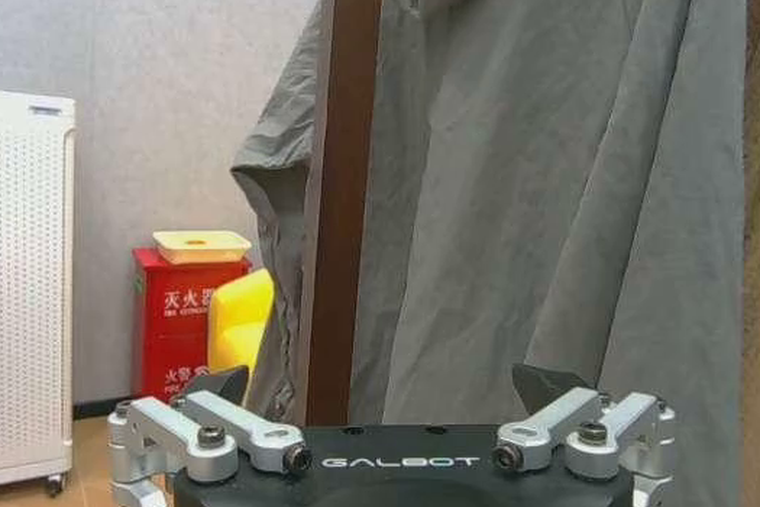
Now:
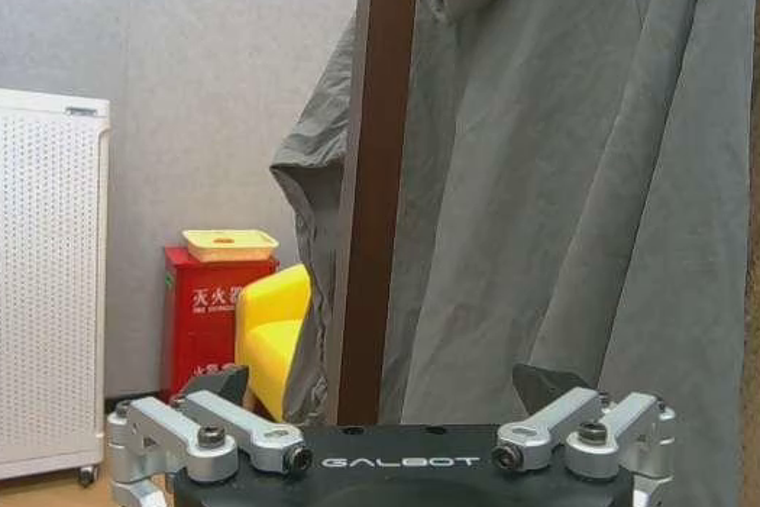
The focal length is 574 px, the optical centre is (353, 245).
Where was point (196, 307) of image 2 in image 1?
[167, 310]
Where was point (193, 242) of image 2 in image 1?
[163, 244]
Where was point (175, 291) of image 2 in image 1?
[146, 294]
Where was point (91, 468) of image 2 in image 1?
[59, 477]
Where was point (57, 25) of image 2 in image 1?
[19, 21]
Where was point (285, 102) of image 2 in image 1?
[257, 101]
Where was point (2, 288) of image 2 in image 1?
out of view
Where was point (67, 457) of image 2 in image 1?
[33, 466]
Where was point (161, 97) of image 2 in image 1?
[129, 96]
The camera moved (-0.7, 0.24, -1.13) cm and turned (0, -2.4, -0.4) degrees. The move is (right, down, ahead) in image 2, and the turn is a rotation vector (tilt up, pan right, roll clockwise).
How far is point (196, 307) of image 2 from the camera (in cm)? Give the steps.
In image 1: (167, 310)
Lens distortion: small
Without the rotation = (167, 310) rotated by (0, 2.4, 0.4) degrees = (193, 308)
Parallax in x = 193 - 196 = -3 px, too small to triangulate
Estimated depth ~ 187.1 cm
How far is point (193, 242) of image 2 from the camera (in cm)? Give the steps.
In image 1: (163, 244)
Lens distortion: small
Without the rotation = (163, 244) rotated by (0, 2.4, 0.4) degrees = (189, 243)
Parallax in x = 189 - 193 = -4 px, too small to triangulate
Estimated depth ~ 186.3 cm
